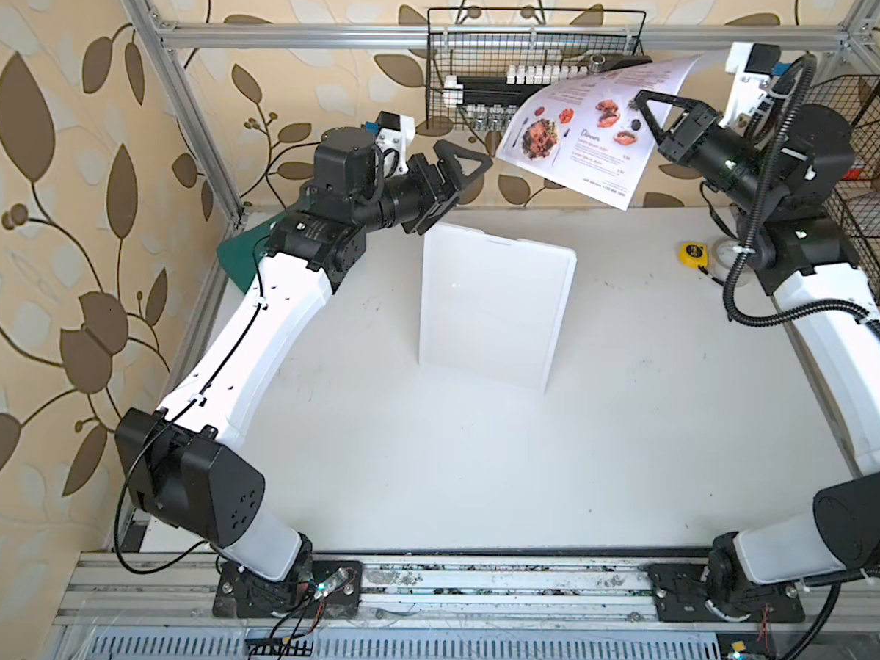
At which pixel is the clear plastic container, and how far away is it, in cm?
(875, 216), 73.9 cm
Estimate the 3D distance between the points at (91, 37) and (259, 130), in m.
0.331
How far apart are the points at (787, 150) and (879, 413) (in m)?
0.237
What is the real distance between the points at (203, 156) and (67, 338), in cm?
49.6
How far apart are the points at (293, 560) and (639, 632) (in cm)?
46.9
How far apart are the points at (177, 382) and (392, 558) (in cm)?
53.1
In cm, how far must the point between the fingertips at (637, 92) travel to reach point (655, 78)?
2.7
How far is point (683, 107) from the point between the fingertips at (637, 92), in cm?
6.4
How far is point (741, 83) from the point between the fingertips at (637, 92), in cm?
11.3
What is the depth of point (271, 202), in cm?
124.1
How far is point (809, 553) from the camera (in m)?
0.538
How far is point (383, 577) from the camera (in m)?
0.773
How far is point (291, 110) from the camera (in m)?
1.067
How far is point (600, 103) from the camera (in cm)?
67.9
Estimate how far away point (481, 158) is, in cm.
66.5
